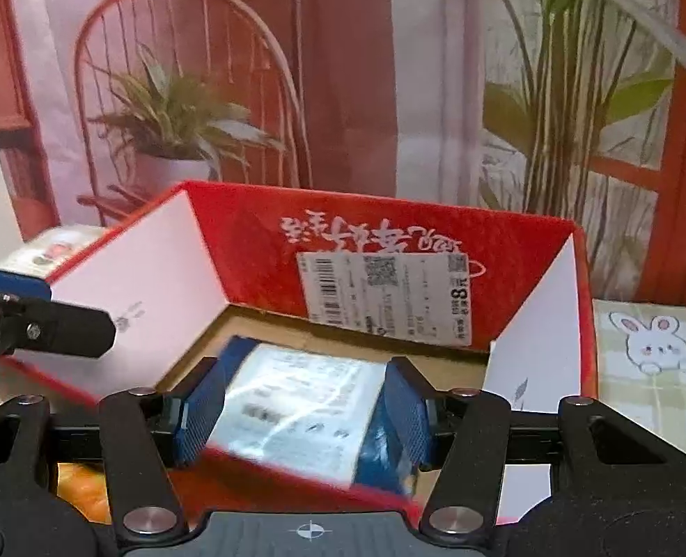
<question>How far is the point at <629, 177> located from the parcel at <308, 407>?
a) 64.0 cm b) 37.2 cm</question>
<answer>b</answer>
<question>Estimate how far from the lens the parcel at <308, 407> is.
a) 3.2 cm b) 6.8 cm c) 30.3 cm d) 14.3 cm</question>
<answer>c</answer>
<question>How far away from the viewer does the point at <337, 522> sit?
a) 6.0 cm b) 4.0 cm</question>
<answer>a</answer>
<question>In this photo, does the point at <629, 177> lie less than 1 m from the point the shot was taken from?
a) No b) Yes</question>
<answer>b</answer>
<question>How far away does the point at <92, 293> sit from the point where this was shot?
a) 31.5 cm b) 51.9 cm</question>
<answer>a</answer>
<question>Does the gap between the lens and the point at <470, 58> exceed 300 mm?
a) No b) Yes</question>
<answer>b</answer>
